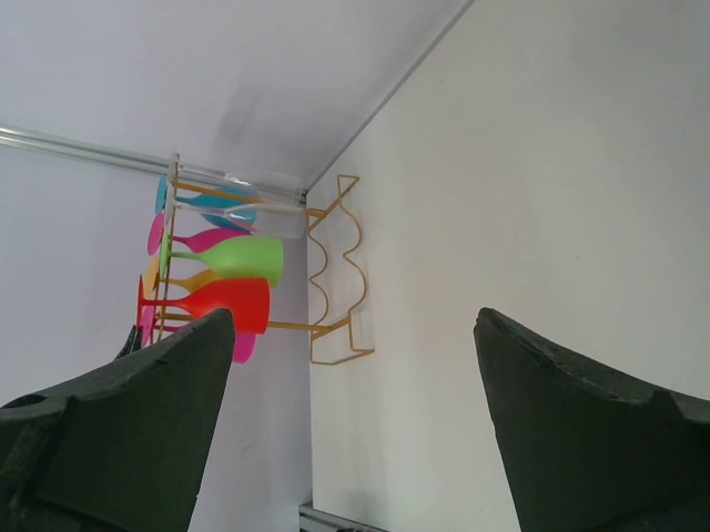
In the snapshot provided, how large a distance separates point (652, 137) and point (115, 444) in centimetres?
44.6

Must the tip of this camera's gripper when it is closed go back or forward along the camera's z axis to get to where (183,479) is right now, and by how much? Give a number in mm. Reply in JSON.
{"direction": "back", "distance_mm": 44}

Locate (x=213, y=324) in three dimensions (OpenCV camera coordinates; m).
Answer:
(-0.043, 0.017, 0.127)

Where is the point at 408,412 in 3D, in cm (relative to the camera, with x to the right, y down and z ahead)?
(7.3, 21.3, 62.7)

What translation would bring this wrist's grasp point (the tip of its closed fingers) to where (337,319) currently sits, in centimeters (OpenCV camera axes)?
(-4.0, 9.0, 71.3)

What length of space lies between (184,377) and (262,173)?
0.68 metres

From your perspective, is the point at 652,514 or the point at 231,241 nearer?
the point at 652,514

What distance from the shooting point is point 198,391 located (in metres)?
0.12

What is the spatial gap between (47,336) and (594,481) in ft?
3.10

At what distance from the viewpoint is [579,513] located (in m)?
0.08

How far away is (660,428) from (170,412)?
93mm

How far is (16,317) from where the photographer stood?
0.77m

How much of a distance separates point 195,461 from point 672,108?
43.9cm

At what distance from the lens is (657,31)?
382mm

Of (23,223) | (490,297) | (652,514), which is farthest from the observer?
(23,223)

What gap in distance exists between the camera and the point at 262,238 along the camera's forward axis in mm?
670

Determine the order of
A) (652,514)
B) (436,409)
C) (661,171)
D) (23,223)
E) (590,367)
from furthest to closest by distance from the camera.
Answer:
(23,223)
(436,409)
(661,171)
(590,367)
(652,514)

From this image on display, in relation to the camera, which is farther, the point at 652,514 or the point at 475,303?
the point at 475,303

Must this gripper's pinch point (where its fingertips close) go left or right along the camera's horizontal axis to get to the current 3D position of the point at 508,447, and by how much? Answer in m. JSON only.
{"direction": "right", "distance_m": 0.043}

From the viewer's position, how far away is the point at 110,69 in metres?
0.72

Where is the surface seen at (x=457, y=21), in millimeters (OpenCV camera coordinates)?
(147, -364, 640)

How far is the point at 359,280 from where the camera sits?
797 mm

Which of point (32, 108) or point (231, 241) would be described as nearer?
point (231, 241)

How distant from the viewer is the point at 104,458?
7.2 cm

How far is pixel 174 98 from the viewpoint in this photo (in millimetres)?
796

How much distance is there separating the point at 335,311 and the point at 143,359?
0.78 meters

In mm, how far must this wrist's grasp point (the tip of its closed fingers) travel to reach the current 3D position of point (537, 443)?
71
